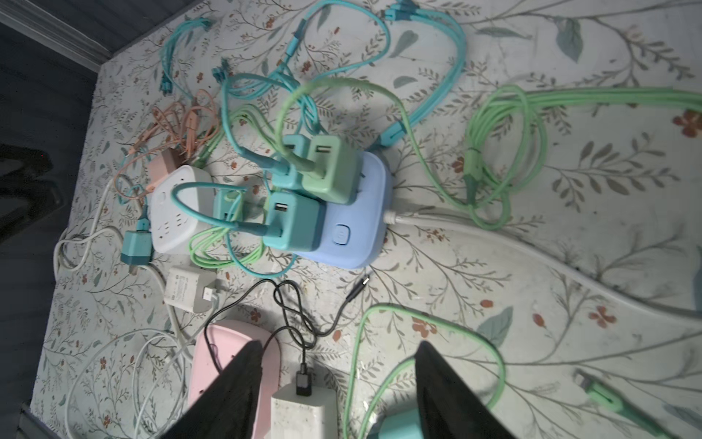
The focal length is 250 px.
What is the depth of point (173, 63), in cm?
44.2
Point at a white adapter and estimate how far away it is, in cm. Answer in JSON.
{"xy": [304, 414], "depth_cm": 20.1}
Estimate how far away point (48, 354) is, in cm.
48.2
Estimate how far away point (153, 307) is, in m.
0.360
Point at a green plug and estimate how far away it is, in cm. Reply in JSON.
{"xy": [330, 175], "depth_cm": 17.1}
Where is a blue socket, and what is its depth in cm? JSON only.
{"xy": [349, 231], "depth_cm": 20.8}
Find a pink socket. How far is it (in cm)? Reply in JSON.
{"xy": [233, 340], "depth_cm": 24.7}
